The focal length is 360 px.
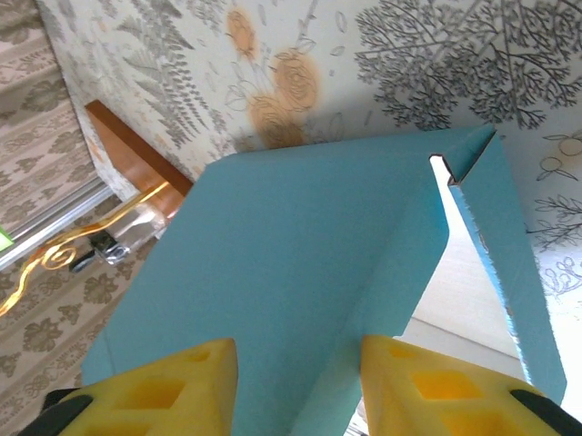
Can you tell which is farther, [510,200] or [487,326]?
[487,326]

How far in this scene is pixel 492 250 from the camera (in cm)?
11.4

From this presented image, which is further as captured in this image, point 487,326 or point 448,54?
point 487,326

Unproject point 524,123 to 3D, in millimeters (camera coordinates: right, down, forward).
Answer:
(78, -32, 119)

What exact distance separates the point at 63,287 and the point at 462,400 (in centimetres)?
87.7

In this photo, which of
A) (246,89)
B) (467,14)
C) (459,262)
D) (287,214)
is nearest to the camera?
(467,14)

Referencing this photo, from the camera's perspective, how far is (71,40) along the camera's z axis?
350mm

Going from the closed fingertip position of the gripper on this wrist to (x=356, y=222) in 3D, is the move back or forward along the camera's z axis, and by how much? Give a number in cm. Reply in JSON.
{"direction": "forward", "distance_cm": 2.1}

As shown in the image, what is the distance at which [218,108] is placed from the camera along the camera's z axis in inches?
9.68

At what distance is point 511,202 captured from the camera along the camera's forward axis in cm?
12.4

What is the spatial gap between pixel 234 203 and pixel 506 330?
0.543ft

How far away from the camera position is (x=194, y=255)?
0.180 m

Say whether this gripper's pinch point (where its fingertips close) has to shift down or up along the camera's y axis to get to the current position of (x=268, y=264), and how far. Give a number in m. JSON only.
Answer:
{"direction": "up", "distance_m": 0.018}

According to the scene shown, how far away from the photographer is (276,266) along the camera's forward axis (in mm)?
127

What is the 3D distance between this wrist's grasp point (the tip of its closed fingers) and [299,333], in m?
0.011

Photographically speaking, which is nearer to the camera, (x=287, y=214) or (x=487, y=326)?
(x=287, y=214)

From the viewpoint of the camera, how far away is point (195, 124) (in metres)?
0.288

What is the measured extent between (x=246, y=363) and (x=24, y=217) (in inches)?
31.43

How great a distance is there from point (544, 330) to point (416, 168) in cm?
9.3

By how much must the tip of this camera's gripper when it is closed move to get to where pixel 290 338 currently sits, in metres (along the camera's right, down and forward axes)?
(-0.002, 0.000, 0.012)

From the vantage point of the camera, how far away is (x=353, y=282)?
0.334 ft

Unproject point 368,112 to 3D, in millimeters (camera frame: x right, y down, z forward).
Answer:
(34, -48, 161)

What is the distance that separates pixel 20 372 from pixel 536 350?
880 mm

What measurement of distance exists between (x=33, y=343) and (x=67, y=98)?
1.677 ft

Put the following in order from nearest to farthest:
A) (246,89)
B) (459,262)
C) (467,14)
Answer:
(467,14) → (459,262) → (246,89)

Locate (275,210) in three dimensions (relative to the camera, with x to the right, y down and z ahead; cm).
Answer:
(-0.8, -0.3, 14.8)

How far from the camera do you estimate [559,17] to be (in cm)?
9.6
